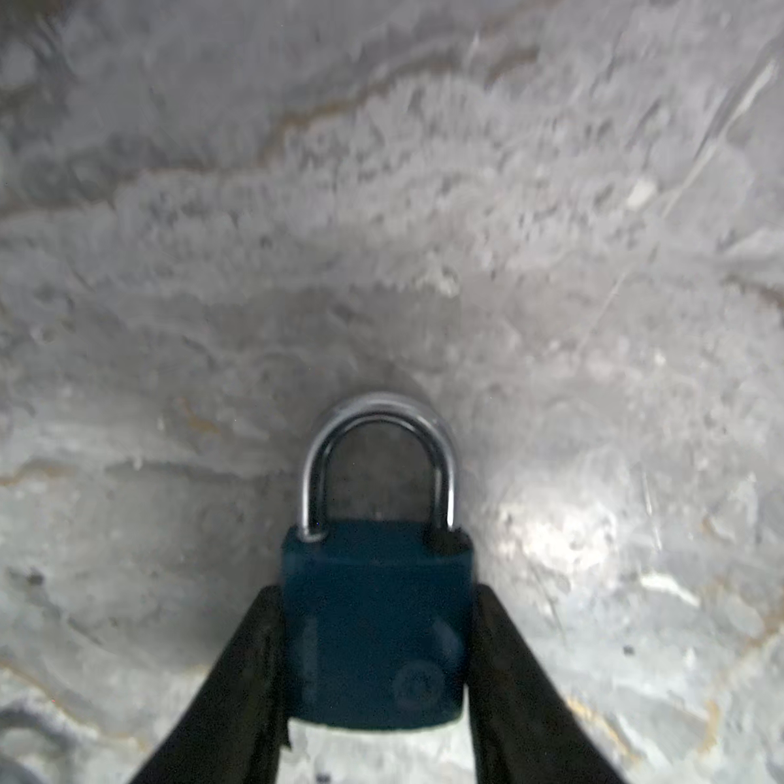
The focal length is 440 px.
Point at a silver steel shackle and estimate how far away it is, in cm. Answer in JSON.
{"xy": [378, 406], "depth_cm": 8.6}
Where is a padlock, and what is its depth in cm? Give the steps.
Position in the image: (374, 578)
Endpoints: (282, 561), (473, 561)
Size in pixels = 473 - 282 = 191 px
True size ≈ 3.6 cm
Depth = focal length × true size / size in pixels = 440 × 3.6 / 191 = 8.3 cm
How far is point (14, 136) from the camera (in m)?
0.082
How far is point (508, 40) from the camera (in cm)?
7.9
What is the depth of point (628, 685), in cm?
10.0
